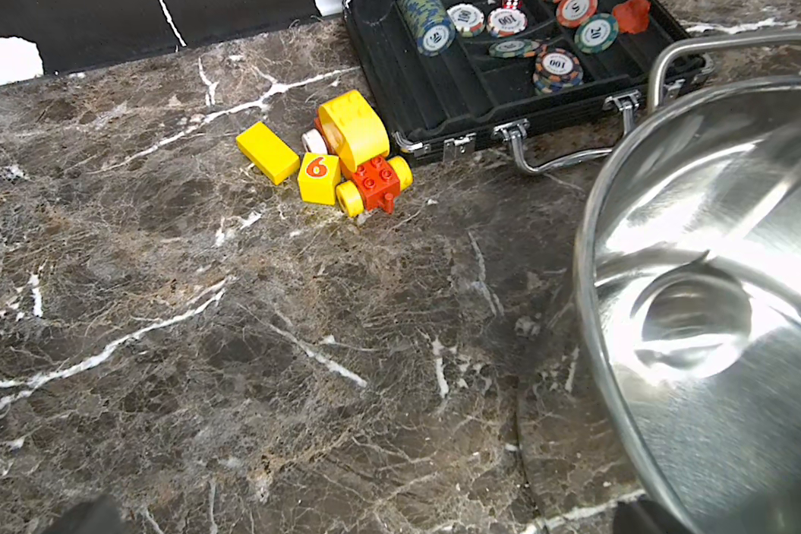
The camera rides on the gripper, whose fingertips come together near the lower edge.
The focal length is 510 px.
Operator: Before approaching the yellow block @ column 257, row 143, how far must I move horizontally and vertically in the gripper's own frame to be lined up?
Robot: left: 9.6 cm and down: 5.3 cm
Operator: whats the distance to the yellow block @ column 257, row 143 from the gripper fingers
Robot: 39.7 cm
